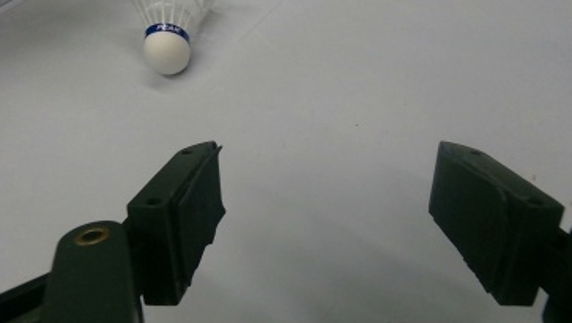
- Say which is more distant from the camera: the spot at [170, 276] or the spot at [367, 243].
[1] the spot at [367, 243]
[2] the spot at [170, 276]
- [1] the spot at [367, 243]
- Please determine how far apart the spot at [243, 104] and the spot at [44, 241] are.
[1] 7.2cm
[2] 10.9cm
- [2] 10.9cm
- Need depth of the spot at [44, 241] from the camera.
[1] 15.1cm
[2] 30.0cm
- [1] 15.1cm
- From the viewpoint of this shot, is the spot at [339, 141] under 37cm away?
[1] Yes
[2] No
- [1] Yes
